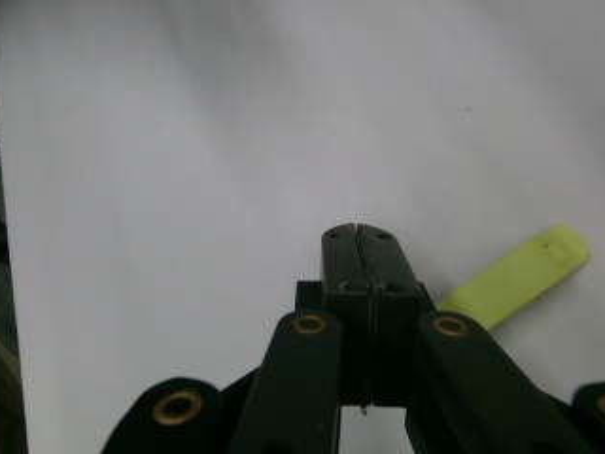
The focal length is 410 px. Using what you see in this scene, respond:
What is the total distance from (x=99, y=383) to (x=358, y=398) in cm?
9.3

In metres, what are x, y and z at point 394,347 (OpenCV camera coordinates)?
(0.017, 0.022, 0.075)

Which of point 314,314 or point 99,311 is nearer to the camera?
point 314,314

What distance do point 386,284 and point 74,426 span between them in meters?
0.11

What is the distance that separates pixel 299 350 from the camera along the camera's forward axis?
0.06 m

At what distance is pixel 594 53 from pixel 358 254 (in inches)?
4.69

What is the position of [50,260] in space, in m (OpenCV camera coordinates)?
(-0.091, 0.012, 0.150)

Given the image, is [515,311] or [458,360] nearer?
[458,360]

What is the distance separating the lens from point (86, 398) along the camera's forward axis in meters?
0.13

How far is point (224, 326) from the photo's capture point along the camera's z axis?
0.13 m

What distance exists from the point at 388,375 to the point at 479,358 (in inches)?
0.80

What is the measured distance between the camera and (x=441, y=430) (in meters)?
0.06

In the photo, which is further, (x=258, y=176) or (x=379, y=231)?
(x=258, y=176)

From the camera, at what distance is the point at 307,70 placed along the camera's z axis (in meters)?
0.16

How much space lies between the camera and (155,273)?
14.0cm

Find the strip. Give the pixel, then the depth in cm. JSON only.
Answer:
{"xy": [520, 275], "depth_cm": 10.6}

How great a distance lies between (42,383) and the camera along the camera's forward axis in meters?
0.13

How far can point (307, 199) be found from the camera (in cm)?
13.9
